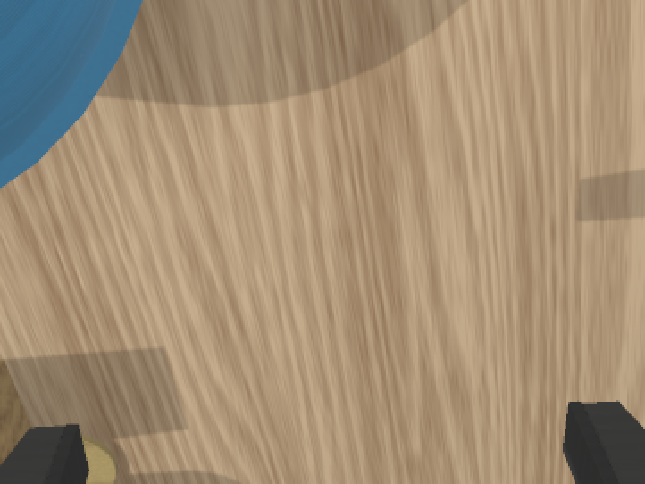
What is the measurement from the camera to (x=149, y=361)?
18.1 centimetres

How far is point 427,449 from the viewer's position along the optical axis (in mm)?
196

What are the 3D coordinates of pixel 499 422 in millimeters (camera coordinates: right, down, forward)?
(39, 40, 192)

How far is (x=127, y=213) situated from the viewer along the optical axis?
16.3 cm

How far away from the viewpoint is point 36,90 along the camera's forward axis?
4.72 inches

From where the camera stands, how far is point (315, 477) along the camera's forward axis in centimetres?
19.9

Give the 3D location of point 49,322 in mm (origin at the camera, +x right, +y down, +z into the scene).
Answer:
(-56, 17, 175)

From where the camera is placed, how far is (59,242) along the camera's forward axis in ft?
0.544

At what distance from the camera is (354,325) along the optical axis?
178 mm

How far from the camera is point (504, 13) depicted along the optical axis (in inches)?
5.79

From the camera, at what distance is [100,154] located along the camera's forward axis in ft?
0.515

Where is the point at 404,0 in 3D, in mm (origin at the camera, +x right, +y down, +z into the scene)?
(14, -41, 145)
